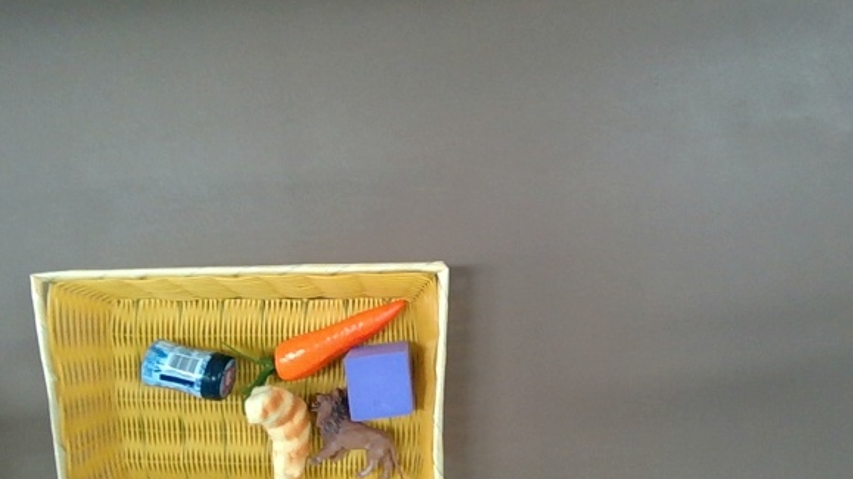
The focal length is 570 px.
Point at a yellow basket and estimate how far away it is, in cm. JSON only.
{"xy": [148, 457], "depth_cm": 62.0}
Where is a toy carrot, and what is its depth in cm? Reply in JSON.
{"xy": [304, 354], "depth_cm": 56.6}
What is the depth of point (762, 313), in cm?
59.2
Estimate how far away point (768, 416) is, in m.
0.608
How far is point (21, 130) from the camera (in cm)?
57.5
